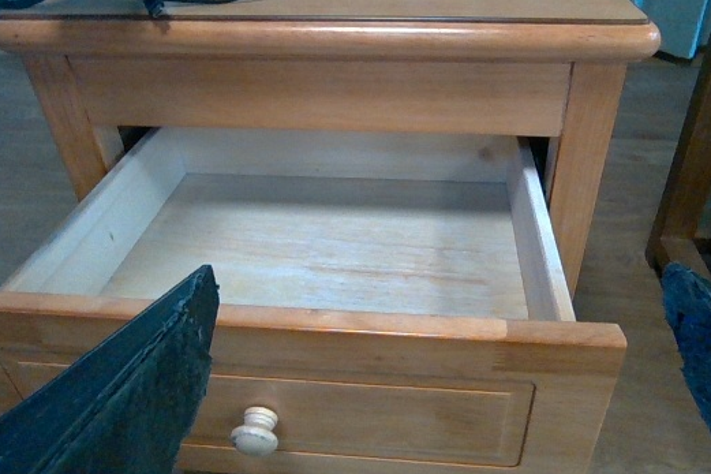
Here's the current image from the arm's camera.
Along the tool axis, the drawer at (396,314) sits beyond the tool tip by 11.8 centimetres.
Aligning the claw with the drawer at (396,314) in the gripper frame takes 0.4 centimetres left and 13.3 centimetres down.
